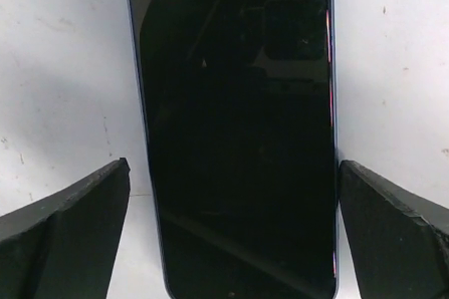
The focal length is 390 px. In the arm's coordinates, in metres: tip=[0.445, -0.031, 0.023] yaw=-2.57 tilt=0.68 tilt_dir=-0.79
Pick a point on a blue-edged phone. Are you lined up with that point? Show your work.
Blue-edged phone: at (232, 104)
Spot straight below the gripper: (234, 169)
Offset right in the image ≈ 0.000 m
Offset up in the image ≈ 0.025 m
Image right, in the arm's axes = (cos(yaw), sin(yaw)) = (cos(-2.57), sin(-2.57)) = (-0.841, -0.541)
Image up, in the arm's axes = (-sin(yaw), cos(yaw)) = (0.541, -0.841)
Move = offset right × image right + offset up × image up = 0.000 × (-0.841, -0.541) + 0.025 × (0.541, -0.841) = (0.014, -0.021) m
New position = tip + move = (0.445, -0.031) + (0.014, -0.021) = (0.459, -0.052) m
Distance to move = √(0.014² + (-0.021)²) = 0.025 m
Lined up (within 0.02 m)? 0.025 ≥ 0.02, so no
